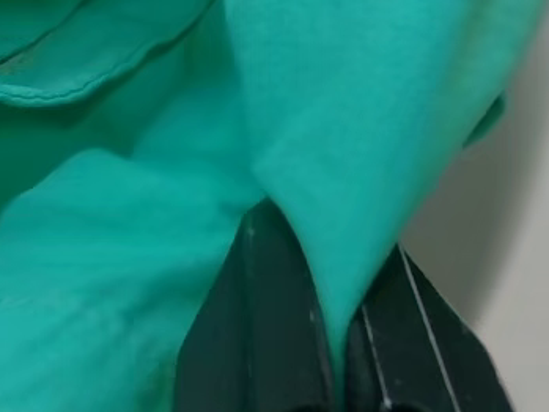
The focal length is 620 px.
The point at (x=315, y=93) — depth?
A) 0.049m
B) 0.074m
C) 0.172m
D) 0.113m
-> B
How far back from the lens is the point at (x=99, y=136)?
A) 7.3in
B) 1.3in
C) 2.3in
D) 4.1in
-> D
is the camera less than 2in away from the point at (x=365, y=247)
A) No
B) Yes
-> A
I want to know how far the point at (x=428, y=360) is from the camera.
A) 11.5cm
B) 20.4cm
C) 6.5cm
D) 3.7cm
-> C
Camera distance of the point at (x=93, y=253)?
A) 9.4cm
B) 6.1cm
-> A
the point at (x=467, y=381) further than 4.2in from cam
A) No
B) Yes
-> A
